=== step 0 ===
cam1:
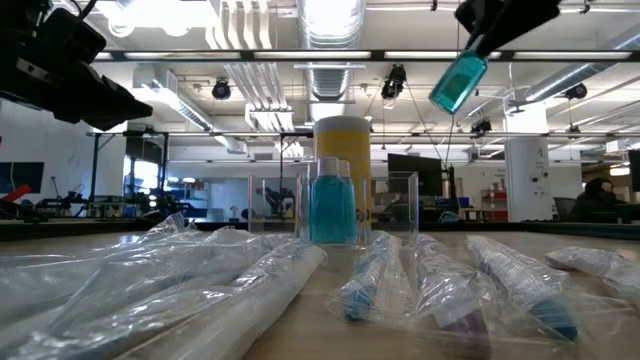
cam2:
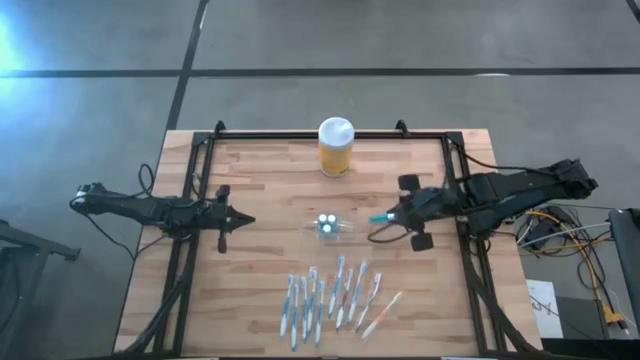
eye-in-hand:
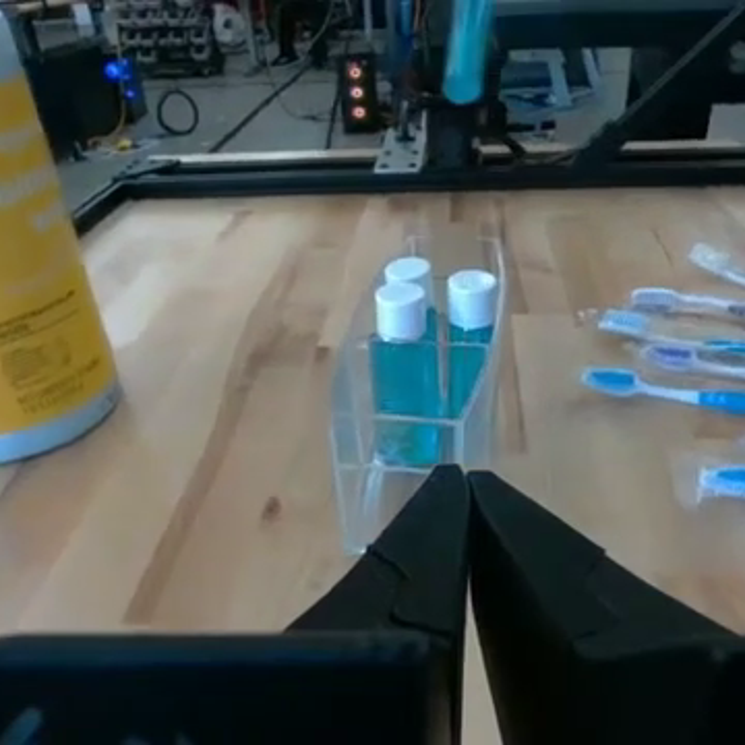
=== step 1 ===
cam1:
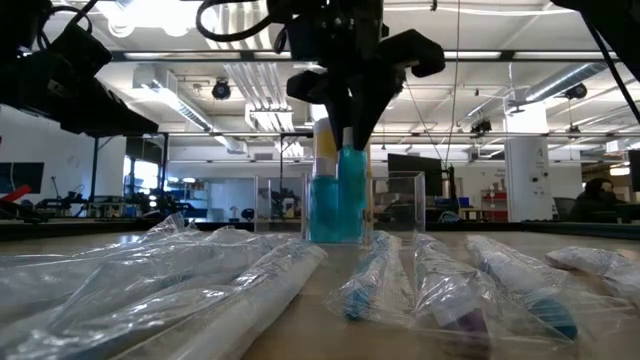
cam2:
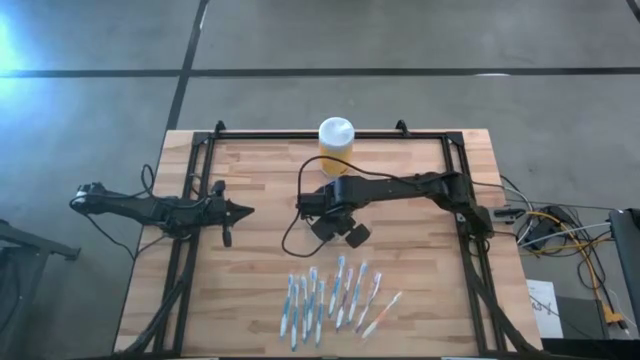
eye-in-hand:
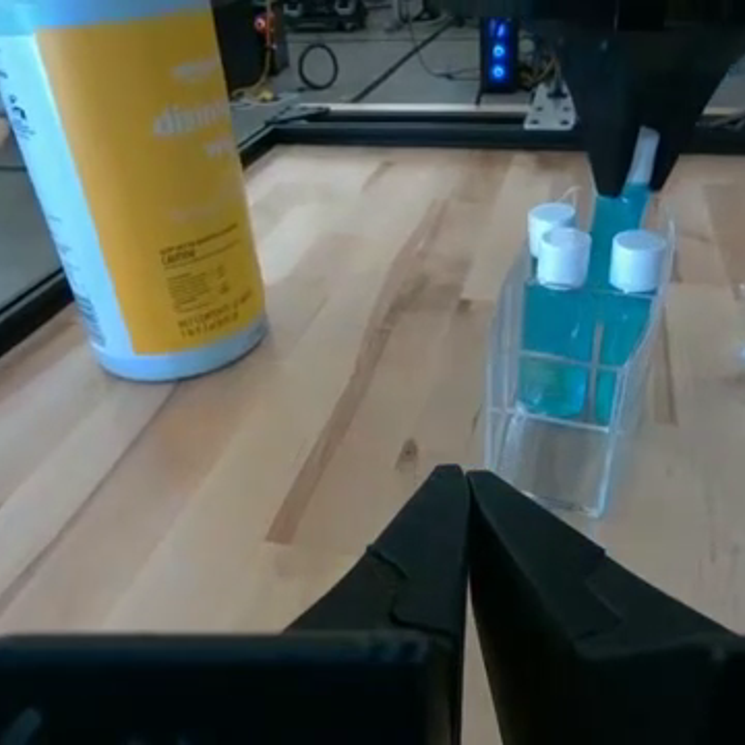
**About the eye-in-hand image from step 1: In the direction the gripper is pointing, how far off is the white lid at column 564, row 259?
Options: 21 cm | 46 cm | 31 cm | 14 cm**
21 cm

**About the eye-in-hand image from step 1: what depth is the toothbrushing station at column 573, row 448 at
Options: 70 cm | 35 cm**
35 cm

